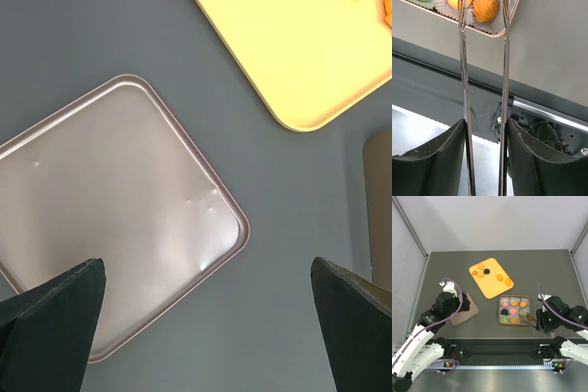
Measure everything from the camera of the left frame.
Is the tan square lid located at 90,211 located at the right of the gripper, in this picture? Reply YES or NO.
NO.
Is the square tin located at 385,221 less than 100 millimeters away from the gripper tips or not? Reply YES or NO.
NO.
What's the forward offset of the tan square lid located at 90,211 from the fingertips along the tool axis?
0.119 meters more.
